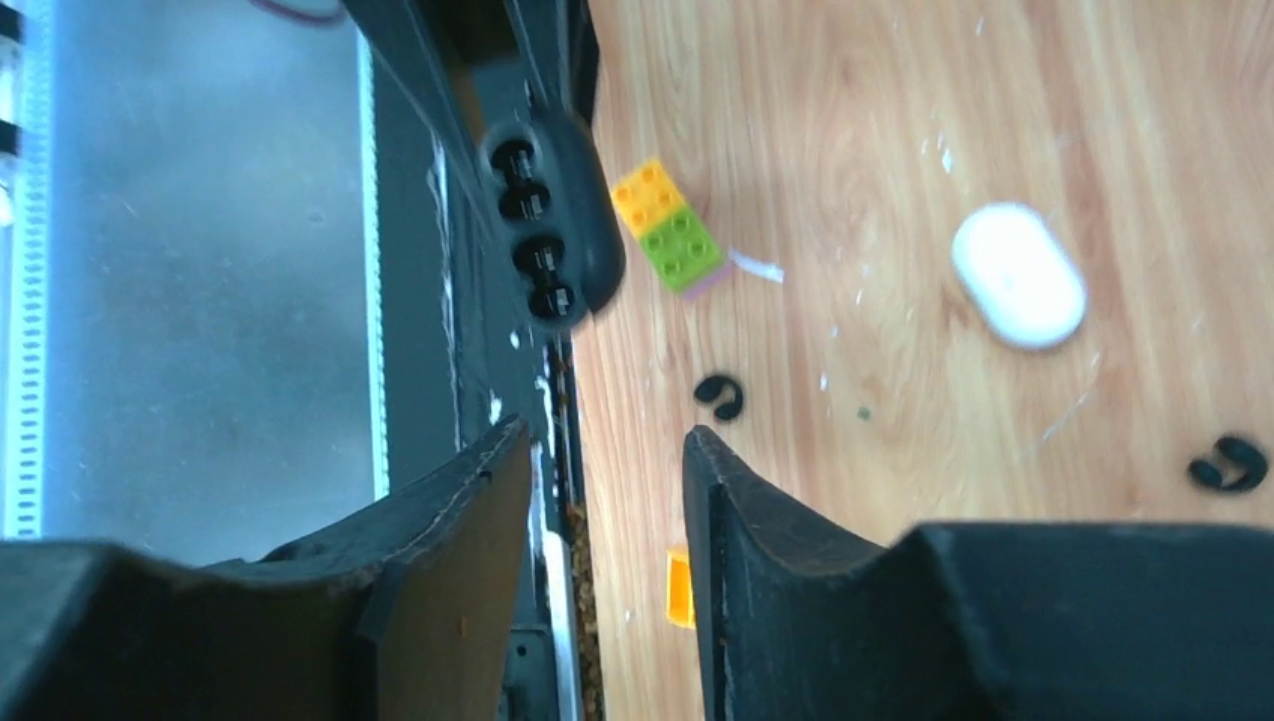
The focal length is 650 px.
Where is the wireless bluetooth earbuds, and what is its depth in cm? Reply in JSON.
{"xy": [715, 389], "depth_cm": 33.9}
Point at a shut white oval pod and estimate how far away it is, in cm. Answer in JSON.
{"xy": [1019, 275], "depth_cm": 28.2}
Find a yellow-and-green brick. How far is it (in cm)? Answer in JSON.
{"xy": [672, 226], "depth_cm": 31.9}
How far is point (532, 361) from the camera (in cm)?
38.6
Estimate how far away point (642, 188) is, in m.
0.328
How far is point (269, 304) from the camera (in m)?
0.456
